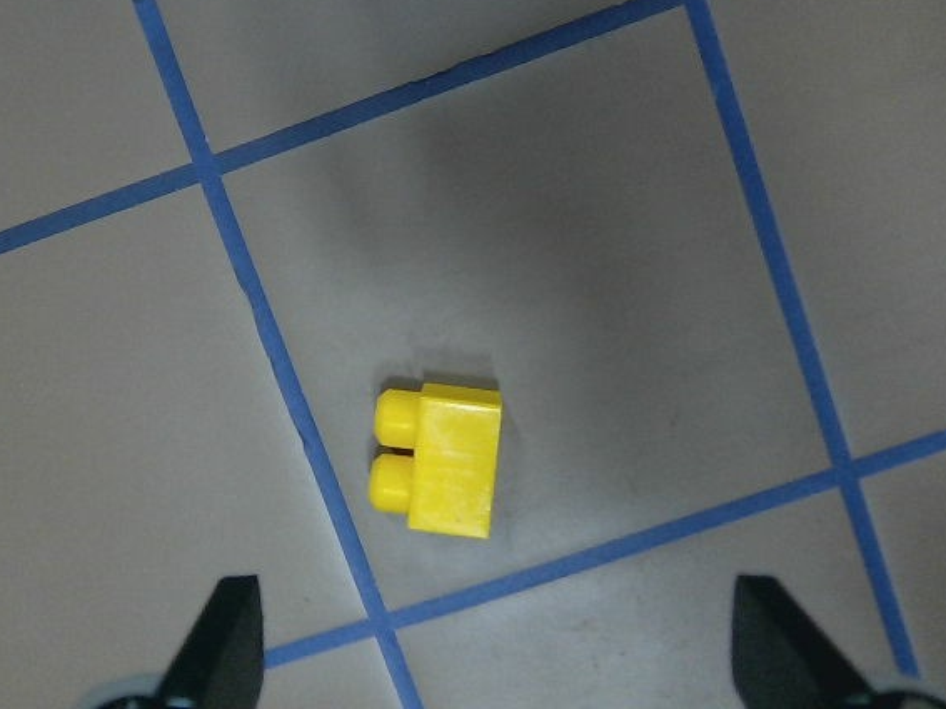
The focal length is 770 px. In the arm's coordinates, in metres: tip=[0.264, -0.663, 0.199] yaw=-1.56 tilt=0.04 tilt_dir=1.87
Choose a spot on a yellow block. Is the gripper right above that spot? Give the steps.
Yellow block: pixel (439, 482)
Going straight down, the gripper lands at: (485, 387)
Offset right in the picture: about -0.020 m
Offset up in the picture: about -0.042 m
Picture right, in the arm's axes = (cos(yaw), sin(yaw)) = (cos(-1.56), sin(-1.56)) = (0.011, -1.000)
Picture up, in the arm's axes = (-sin(yaw), cos(yaw)) = (1.000, 0.011)
Move = offset right * picture right + offset up * picture up = -0.020 * (0.011, -1.000) + (-0.042) * (1.000, 0.011) = (-0.042, 0.020) m
Goal = tip + move = (0.264, -0.663) + (-0.042, 0.020) = (0.222, -0.643) m
Distance to move = sqrt((-0.042)^2 + 0.020^2) = 0.047 m
Lined up (within 0.02 m)? 0.047 >= 0.02, so no
